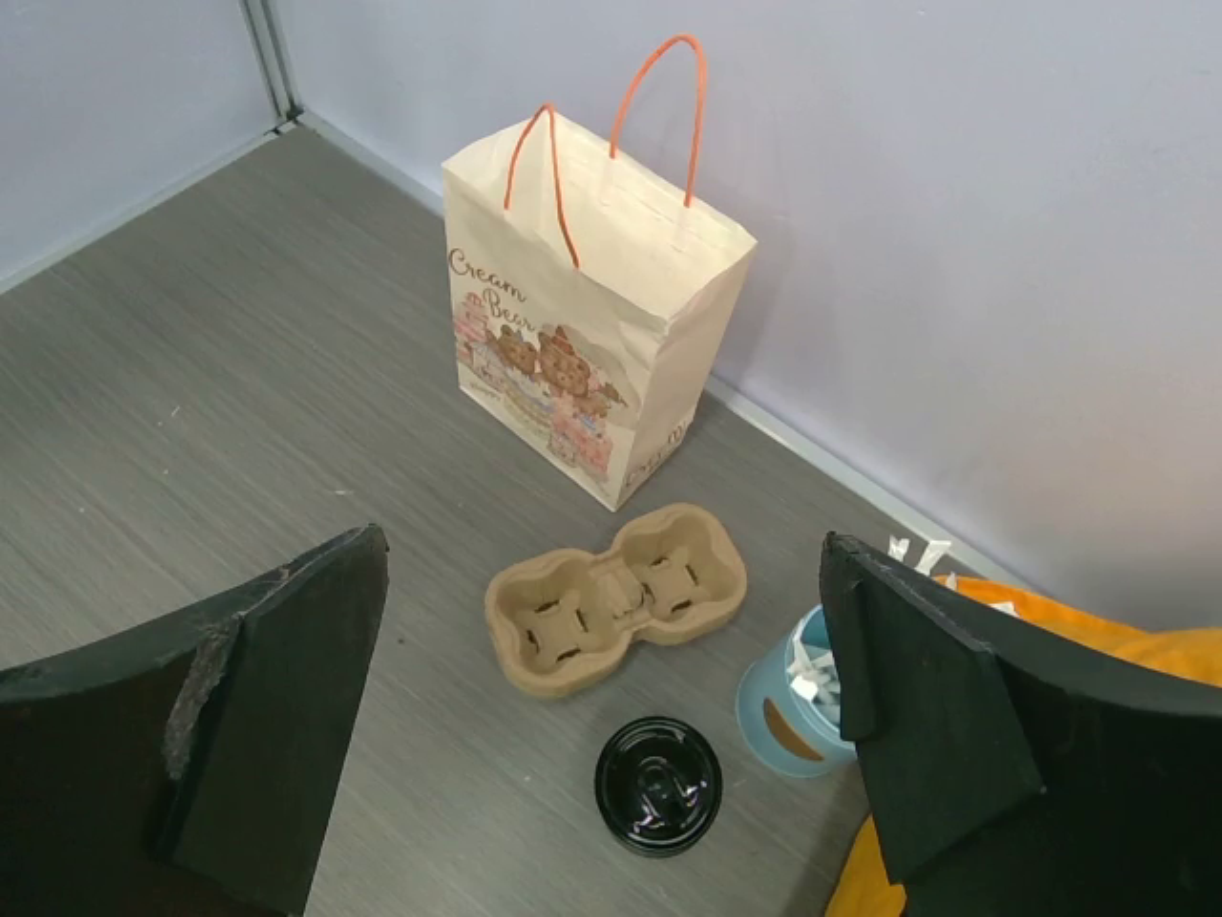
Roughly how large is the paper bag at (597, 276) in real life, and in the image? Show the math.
Physical size: about 32.8 cm
Edges: (549, 104), (652, 470)
Size in the image = sqrt((652 - 549)^2 + (470 - 104)^2) = 380 px
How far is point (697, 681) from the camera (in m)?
0.65
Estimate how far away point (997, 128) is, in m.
0.50
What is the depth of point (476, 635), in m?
0.65
